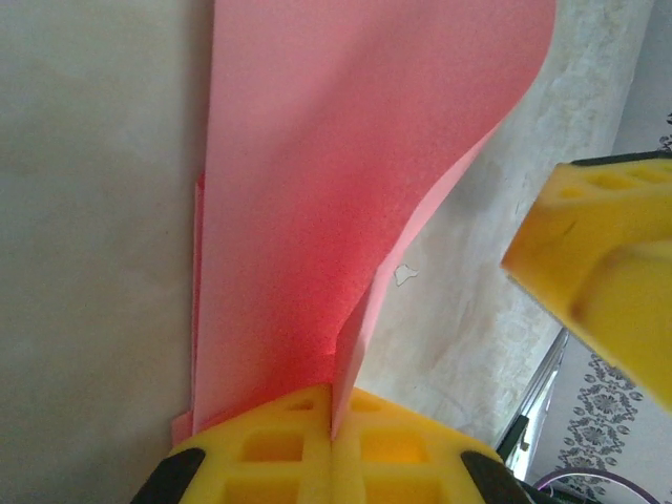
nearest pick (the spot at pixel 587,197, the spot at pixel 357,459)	The spot at pixel 357,459
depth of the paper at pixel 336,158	0.089 m
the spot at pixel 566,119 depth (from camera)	0.245 m
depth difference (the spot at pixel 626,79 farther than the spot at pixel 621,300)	0.320 m
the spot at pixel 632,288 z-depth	0.069 m
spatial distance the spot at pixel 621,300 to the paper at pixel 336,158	0.060 m
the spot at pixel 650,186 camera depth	0.092 m
